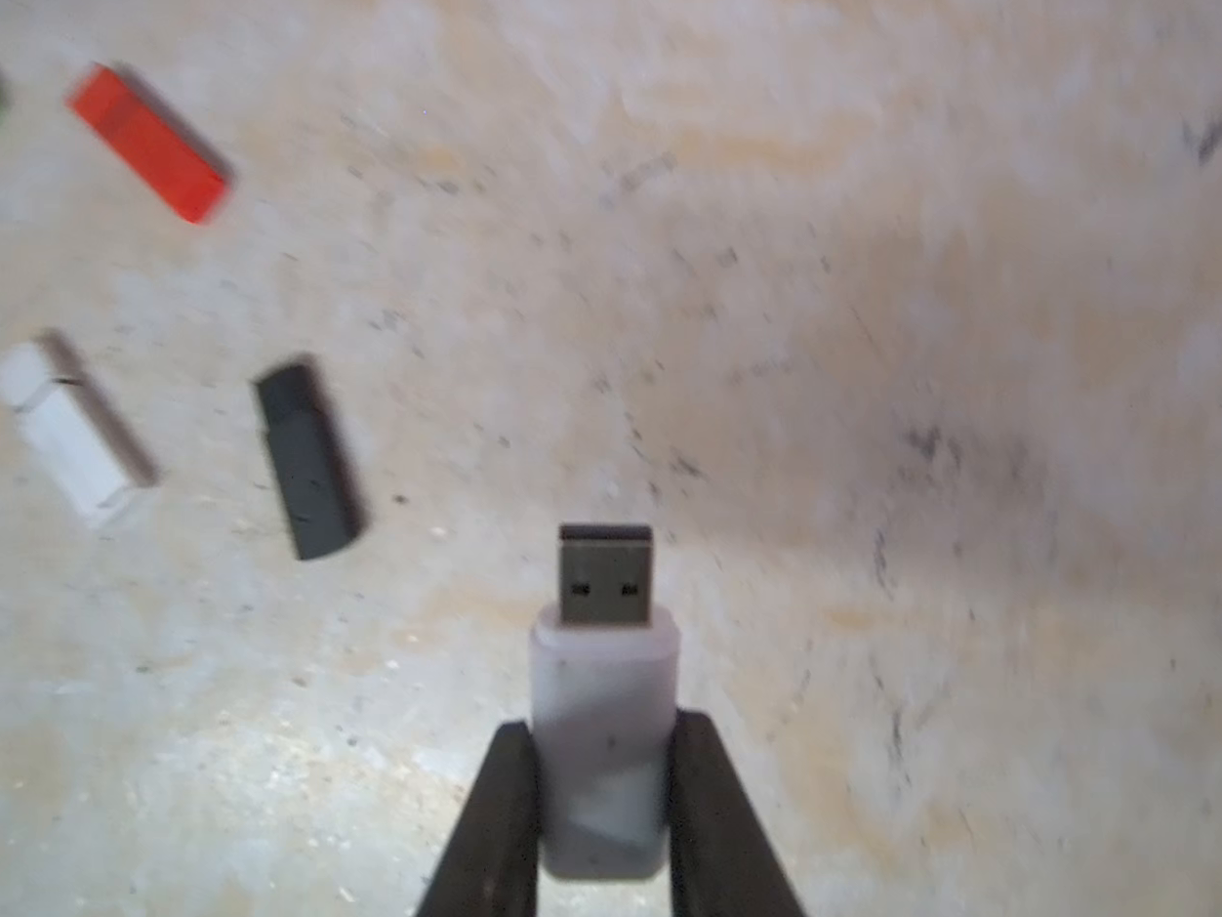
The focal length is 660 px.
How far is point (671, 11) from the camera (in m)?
0.205
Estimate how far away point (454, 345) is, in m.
0.201
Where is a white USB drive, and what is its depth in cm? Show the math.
Location: (606, 643)
Endpoints: (605, 525), (605, 879)
Apparent size = 879 - 525 = 354 px
Physical size ≈ 4.5 cm
Distance = focal length * physical size / apparent size = 660 * 4.5 / 354 = 8.4 cm
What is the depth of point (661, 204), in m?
0.201
